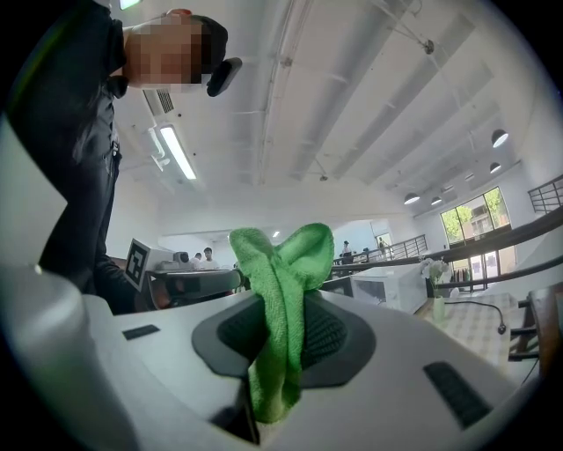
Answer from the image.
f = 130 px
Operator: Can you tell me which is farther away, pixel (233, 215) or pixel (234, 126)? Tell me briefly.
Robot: Pixel (233, 215) is the more distant one.
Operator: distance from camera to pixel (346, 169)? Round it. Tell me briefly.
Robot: Estimated at 3.6 m.
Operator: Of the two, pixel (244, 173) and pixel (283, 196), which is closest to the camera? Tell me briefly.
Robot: Going with pixel (244, 173).
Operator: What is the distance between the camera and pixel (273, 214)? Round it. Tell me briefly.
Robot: It's roughly 3.5 m from the lens.
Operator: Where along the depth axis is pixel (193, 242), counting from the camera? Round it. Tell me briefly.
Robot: It's about 3.6 m away.
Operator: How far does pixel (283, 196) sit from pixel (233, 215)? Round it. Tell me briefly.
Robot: About 1.4 m, straight-line.
